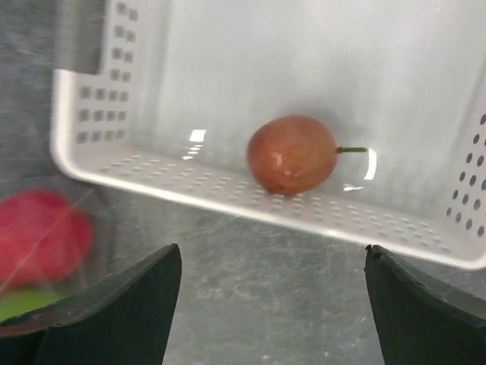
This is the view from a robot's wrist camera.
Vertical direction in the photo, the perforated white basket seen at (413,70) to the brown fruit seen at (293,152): down.
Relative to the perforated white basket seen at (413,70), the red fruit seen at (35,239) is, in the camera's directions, 0.286 metres to the left, 0.131 metres down and 0.014 metres back.
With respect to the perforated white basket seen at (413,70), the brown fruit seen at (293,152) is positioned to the left in the frame.
